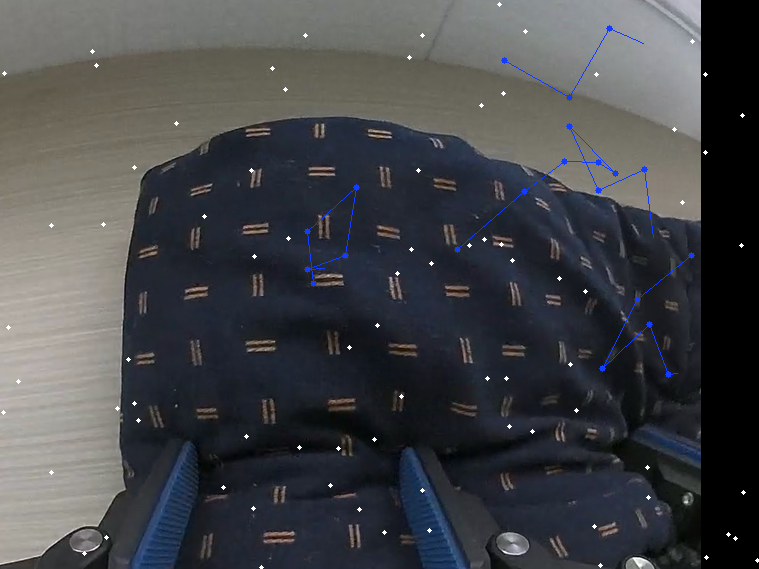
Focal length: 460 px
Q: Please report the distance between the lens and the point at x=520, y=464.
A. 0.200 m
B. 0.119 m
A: B
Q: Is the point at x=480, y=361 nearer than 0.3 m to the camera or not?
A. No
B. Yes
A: B
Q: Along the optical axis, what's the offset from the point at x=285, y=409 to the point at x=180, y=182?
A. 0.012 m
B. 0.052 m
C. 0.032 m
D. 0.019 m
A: C
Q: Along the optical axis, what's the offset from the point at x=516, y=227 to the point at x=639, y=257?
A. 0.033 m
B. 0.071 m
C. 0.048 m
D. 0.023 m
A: A
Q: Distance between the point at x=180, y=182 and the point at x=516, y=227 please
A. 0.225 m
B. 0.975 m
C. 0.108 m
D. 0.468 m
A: C
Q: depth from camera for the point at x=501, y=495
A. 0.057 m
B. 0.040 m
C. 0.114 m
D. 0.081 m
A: C
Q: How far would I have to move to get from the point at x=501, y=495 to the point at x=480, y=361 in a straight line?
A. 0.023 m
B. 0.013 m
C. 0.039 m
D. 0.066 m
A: C
